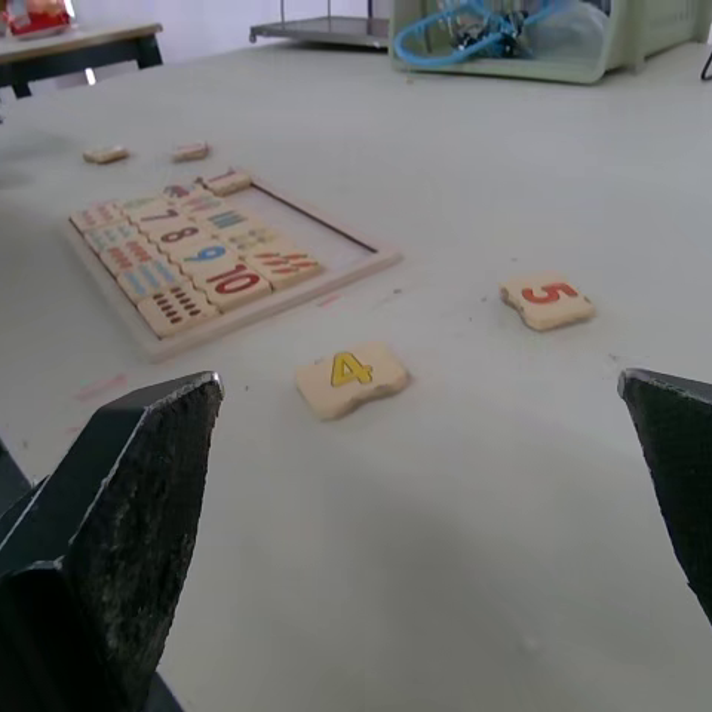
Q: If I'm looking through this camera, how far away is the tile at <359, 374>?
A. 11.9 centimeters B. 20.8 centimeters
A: B
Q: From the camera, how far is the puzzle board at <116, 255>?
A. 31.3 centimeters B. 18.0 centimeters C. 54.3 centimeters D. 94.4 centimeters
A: A
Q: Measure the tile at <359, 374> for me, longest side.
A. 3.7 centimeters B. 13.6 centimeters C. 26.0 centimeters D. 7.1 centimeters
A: A
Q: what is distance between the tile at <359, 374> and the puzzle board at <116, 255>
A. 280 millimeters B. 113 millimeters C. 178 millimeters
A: C
